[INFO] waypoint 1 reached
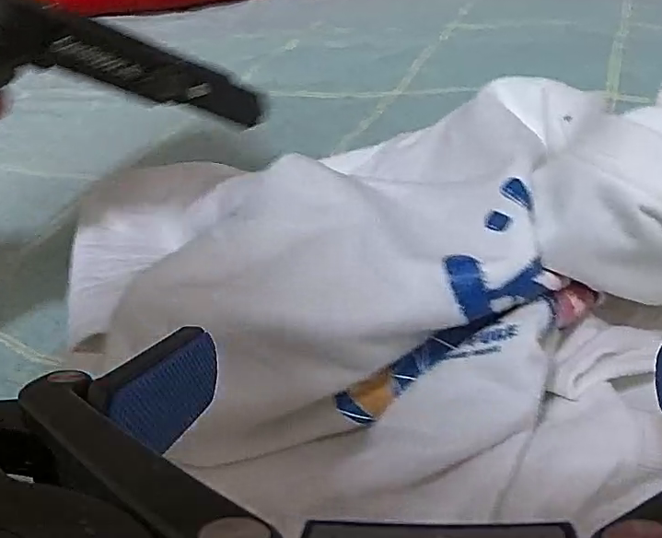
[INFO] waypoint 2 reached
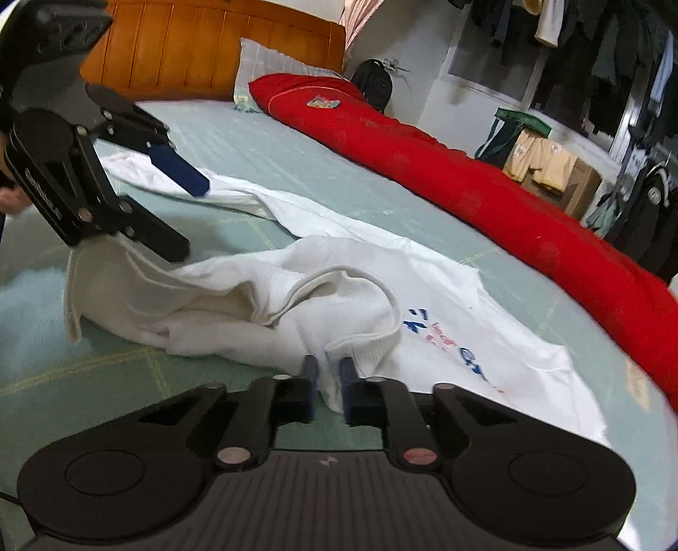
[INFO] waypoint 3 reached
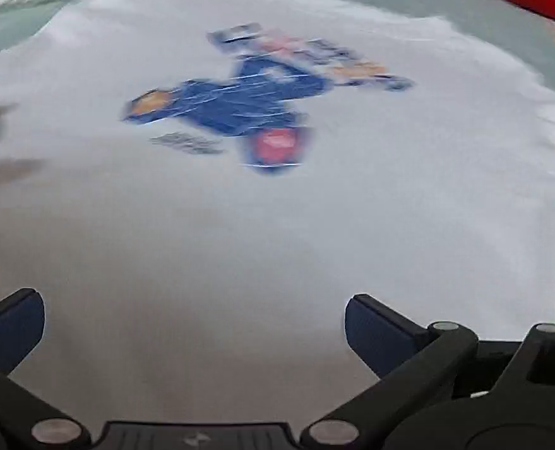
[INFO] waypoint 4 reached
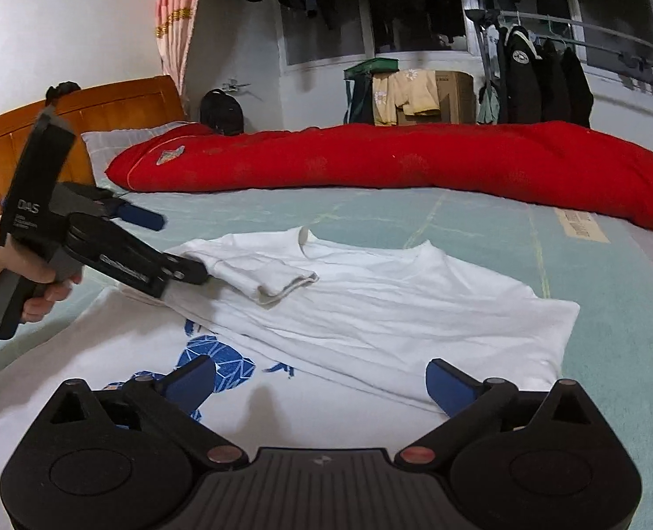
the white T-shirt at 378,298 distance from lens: 26 centimetres
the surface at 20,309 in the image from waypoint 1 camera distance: 37 centimetres
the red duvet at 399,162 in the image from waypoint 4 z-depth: 58 centimetres
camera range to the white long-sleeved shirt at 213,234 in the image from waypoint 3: 20 centimetres
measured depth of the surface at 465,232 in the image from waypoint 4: 40 centimetres
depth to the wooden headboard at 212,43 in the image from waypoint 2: 99 centimetres
